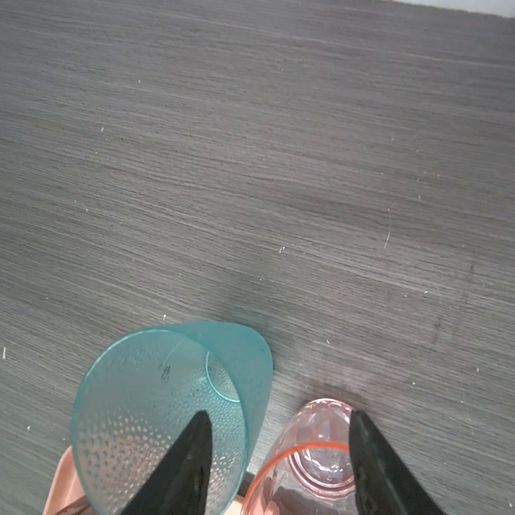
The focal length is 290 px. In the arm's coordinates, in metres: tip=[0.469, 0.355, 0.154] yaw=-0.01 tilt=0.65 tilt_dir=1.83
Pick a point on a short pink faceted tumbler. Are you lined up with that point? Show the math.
Short pink faceted tumbler: pixel (304, 481)
Where the gripper would land if lowered vertically: (315, 356)
Offset right in the image ≈ -0.009 m
Offset up in the image ≈ -0.084 m
Image right, in the arm's axes = (cos(yaw), sin(yaw)) = (cos(-0.01), sin(-0.01)) = (1.000, -0.010)
Image up, in the arm's axes = (-sin(yaw), cos(yaw)) = (0.010, 1.000)
Move = offset right × image right + offset up × image up = -0.009 × (1.000, -0.010) + (-0.084) × (0.010, 1.000) = (-0.010, -0.084) m
Target = tip + move = (0.469, 0.355) + (-0.010, -0.084) = (0.459, 0.271) m
Distance to move = √((-0.010)² + (-0.084)²) = 0.085 m
Lined up (within 0.02 m)? 0.085 ≥ 0.02, so no
